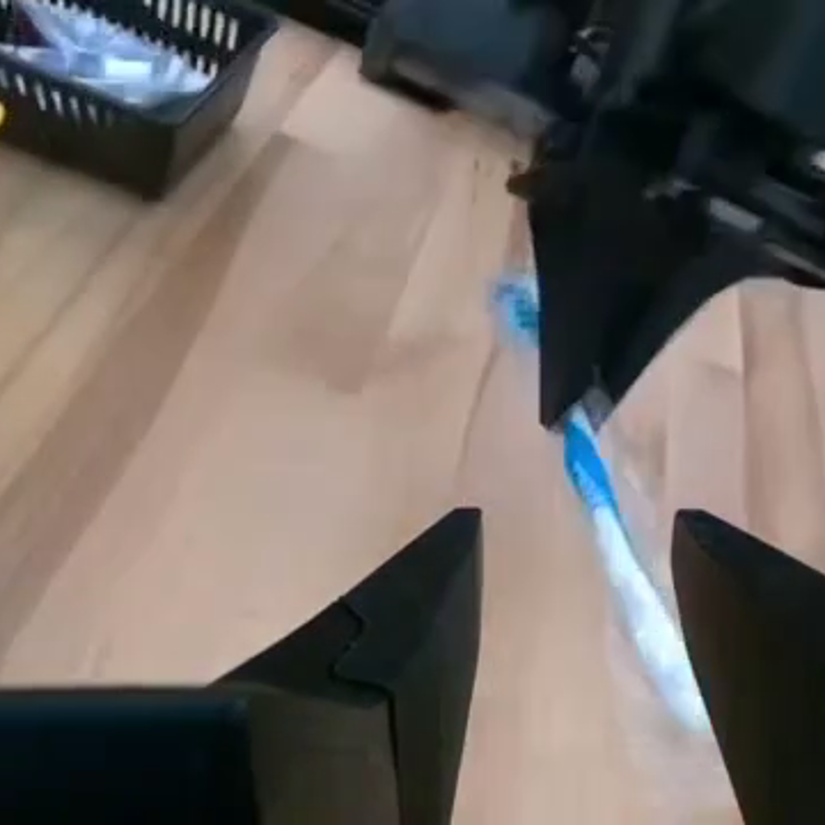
Question: Where do I need to move, side to side and up and down, to be pointing at the black slotted bin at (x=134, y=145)? I need it in inches.
Answer: Left by 6.6 in, up by 2.3 in

Question: Moving forward 21 in along where it's aimed, does the hand stay short of the black slotted bin? Reply YES or NO.
Answer: NO

